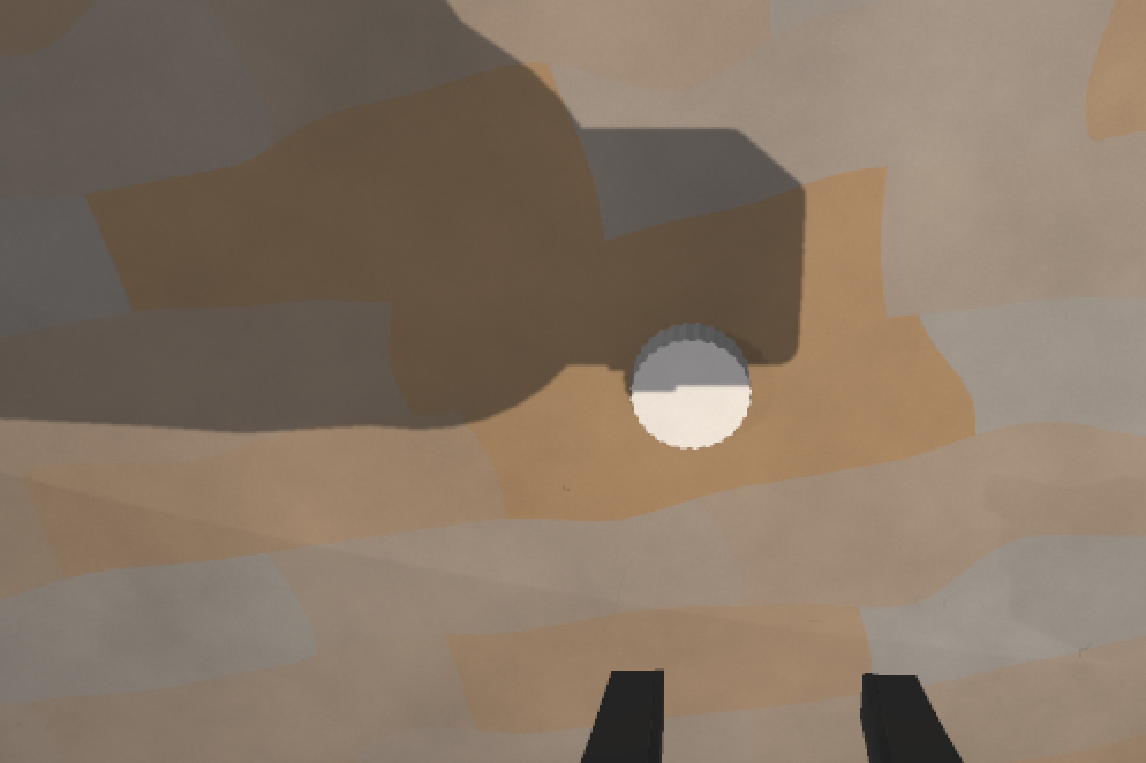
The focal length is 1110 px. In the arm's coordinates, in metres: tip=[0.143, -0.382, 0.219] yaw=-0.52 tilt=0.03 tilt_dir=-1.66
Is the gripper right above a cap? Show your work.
Cap: at (690, 386)
Where the gripper would land: (733, 362)
Error right in the image ≈ -0.012 m
Error up in the image ≈ -0.008 m
Image right, in the arm's axes = (cos(yaw), sin(yaw)) = (cos(-0.52), sin(-0.52)) = (0.868, -0.497)
Image up, in the arm's axes = (-sin(yaw), cos(yaw)) = (0.497, 0.868)
Move = error right × image right + error up × image up = -0.012 × (0.868, -0.497) + (-0.008) × (0.497, 0.868) = (-0.014, -0.001) m
New position = tip + move = (0.143, -0.382) + (-0.014, -0.001) = (0.129, -0.383) m
Distance to move = √((-0.014)² + (-0.001)²) = 0.014 m
Lined up (within 0.02 m)? 0.014 < 0.02, so yes
